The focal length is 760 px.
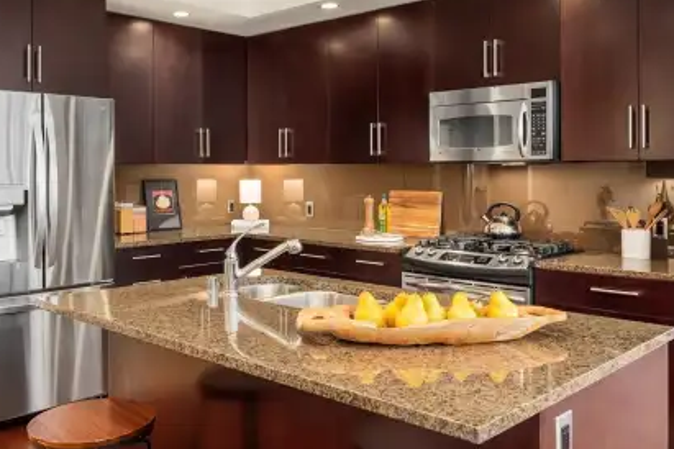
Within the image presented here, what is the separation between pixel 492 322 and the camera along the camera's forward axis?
187 centimetres

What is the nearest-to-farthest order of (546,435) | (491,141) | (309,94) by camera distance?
(546,435) < (491,141) < (309,94)

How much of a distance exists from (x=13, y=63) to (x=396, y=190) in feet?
7.99

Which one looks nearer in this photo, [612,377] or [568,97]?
[612,377]

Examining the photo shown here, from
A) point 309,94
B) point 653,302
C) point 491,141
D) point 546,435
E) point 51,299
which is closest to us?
point 546,435

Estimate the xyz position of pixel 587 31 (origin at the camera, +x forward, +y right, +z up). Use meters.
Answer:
(3.74, 1.20, 0.92)

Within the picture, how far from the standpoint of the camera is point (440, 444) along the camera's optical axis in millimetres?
1709

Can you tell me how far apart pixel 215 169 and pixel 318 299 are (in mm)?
3162

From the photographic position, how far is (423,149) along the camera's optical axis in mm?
4469

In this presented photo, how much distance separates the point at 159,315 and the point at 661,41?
2.57 m

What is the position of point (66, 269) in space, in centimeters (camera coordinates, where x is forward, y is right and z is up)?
(402, -147, -24)

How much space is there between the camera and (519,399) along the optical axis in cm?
143

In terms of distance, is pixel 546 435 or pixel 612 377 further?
pixel 612 377

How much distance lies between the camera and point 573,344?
1.88m

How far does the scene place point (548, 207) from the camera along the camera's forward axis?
14.1ft

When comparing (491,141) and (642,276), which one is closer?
(642,276)

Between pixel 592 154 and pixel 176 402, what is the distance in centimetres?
240

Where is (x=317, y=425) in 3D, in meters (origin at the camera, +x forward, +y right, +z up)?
(1.97, -0.05, -0.53)

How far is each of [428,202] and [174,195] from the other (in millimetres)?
1779

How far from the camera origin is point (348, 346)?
1869 millimetres

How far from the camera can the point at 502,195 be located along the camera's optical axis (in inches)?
178

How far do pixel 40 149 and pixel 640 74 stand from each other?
2.96 metres

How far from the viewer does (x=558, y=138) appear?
12.8ft
